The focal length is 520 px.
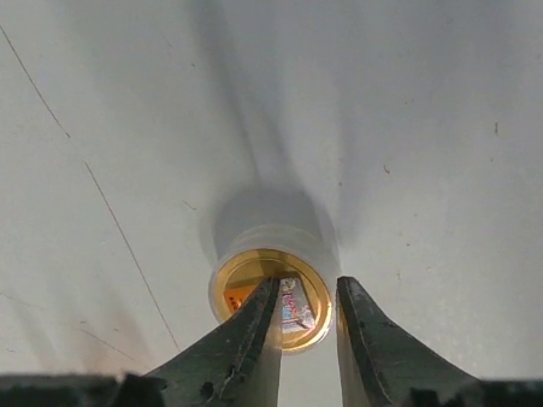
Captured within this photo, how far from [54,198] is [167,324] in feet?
0.188

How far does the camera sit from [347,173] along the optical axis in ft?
0.484

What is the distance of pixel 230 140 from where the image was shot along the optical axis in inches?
6.03

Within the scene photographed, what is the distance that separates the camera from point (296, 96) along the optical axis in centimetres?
14.3

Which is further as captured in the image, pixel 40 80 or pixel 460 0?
pixel 40 80

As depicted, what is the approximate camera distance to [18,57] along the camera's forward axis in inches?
6.34

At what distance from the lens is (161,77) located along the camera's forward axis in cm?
15.1

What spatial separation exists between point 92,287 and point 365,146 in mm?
110

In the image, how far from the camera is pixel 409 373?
0.077 meters

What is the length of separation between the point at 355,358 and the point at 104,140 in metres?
0.111

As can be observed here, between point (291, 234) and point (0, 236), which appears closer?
point (291, 234)

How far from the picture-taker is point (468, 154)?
13.6 cm

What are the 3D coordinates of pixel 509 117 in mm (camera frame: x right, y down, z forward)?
(62, -22, 130)

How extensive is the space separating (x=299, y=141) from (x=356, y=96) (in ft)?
0.068

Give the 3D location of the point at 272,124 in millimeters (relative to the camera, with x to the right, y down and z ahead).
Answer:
(1, -22, 148)

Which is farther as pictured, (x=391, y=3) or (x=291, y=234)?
(x=291, y=234)

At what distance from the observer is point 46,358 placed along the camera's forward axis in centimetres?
20.8
